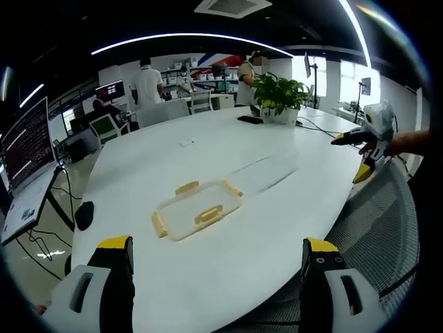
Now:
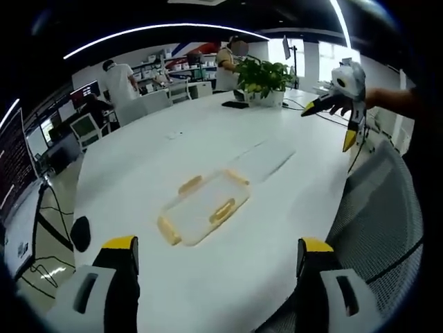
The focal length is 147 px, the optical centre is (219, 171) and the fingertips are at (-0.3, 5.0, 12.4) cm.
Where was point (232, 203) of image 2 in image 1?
[220, 209]
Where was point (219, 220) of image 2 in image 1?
[205, 223]
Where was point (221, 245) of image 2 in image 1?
[202, 245]
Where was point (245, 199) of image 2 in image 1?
[235, 208]
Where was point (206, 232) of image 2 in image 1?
[191, 231]
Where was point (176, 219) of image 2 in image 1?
[167, 216]
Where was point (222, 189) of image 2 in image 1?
[217, 197]
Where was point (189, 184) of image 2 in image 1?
[185, 187]
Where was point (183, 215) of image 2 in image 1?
[175, 214]
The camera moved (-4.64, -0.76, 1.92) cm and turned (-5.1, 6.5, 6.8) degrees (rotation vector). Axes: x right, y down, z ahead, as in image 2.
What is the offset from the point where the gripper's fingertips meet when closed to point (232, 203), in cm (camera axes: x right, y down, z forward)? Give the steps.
In image 1: (220, 209)
Lens distortion: small
Without the rotation = (220, 209) rotated by (5.1, -6.5, -6.8) degrees = (207, 196)
Shift in x = 207 − 232 = -25 px
Pixels from centre = 207 − 219 = -12 px
Depth = (focal length × move right − pixels from centre × move ahead) ÷ shift = (147 × (-4.64) − (-12) × 1.92) ÷ (-25) = (-682.08 − (-23.04)) ÷ (-25) = -659.04 ÷ (-25) = 26.4 cm
Right of the camera ≈ 2.4 cm
Down from the camera ≈ 5.9 cm
Offset = (right, down, depth) − fingertips = (2.4, 5.9, 26.4) − (-0.3, 5.0, 12.4) = (2.7, 0.9, 14.0) cm
Between the fingers? no
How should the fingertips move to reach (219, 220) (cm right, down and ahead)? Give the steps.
In image 1: (205, 223)
Lens distortion: small
Without the rotation = (205, 223) rotated by (5.1, -6.5, -6.8) degrees = (194, 212)
Shift in x = 194 − 219 = -25 px
Pixels from centre = 194 − 219 = -25 px
Depth = (focal length × move right − pixels from centre × move ahead) ÷ shift = (147 × (-4.64) − (-25) × 1.92) ÷ (-25) = (-682.08 − (-48)) ÷ (-25) = -634.08 ÷ (-25) = 25.4 cm
Right of the camera ≈ 0.0 cm
Down from the camera ≈ 8.9 cm
Offset = (right, down, depth) − fingertips = (0.0, 8.9, 25.4) − (-0.3, 5.0, 12.4) = (0.3, 3.9, 13.0) cm
Between the fingers? no
